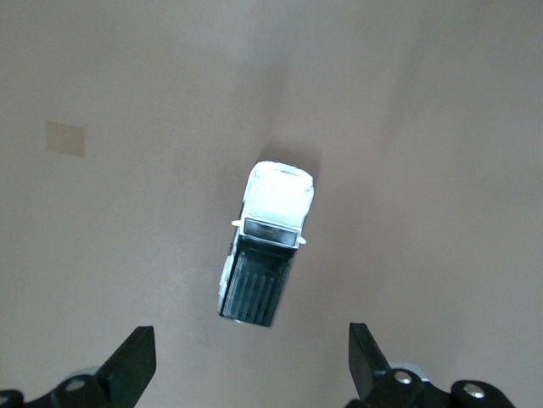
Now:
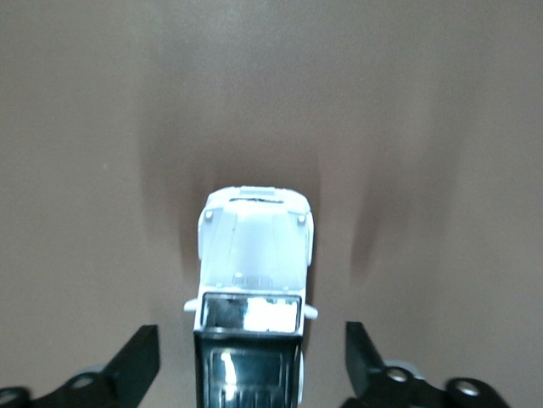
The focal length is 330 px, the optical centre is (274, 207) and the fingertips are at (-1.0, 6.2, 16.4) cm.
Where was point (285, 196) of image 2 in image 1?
[301, 173]
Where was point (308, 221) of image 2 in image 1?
[311, 190]
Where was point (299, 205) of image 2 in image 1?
[308, 180]
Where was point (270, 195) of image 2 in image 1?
[293, 171]
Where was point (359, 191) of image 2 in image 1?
[342, 182]
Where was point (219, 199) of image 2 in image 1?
[264, 166]
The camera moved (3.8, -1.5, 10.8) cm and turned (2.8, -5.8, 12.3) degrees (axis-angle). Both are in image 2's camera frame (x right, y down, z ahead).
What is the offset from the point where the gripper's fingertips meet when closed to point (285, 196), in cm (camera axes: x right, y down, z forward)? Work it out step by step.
Match in image 1: (301, 173)
Lens distortion: small
With the camera's turn undone = (301, 173) rotated by (-2.8, 5.8, -12.3) degrees = (328, 180)
Parallax in x = 328 - 285 = 43 px
Pixels from centre = 328 - 274 = 54 px
Depth = (focal length * move right - pixels from centre * move ahead) / parallax = (330 * 3.8 - 54 * 10.8) / 43 = (1254 - 583.2) / 43 = 670.8 / 43 = 15.6 cm
Right of the camera = (x - centre x) * depth / focal length = (285 - 274) * 15.6 / 330 = 0.5 cm
Down from the camera = (y - centre y) * depth / focal length = (196 - 207) * 15.6 / 330 = -0.5 cm
Offset = (right, down, depth) - fingertips = (0.5, -0.5, 15.6) - (-1.0, 6.2, 16.4) = (1.5, -6.7, -0.8) cm
Between the fingers? no
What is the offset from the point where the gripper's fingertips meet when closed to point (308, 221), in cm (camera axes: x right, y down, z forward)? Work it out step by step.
Match in image 1: (311, 190)
Lens distortion: small
With the camera's turn undone = (311, 190) rotated by (-2.8, 5.8, -12.3) degrees = (342, 195)
Parallax in x = 342 - 308 = 34 px
Pixels from centre = 342 - 274 = 68 px
Depth = (focal length * move right - pixels from centre * move ahead) / parallax = (330 * 3.8 - 68 * 10.8) / 34 = (1254 - 734.4) / 34 = 519.6 / 34 = 15.3 cm
Right of the camera = (x - centre x) * depth / focal length = (308 - 274) * 15.3 / 330 = 1.6 cm
Down from the camera = (y - centre y) * depth / focal length = (221 - 207) * 15.3 / 330 = 0.6 cm
Offset = (right, down, depth) - fingertips = (1.6, 0.6, 15.3) - (-1.0, 6.2, 16.4) = (2.6, -5.6, -1.1) cm
Between the fingers? no
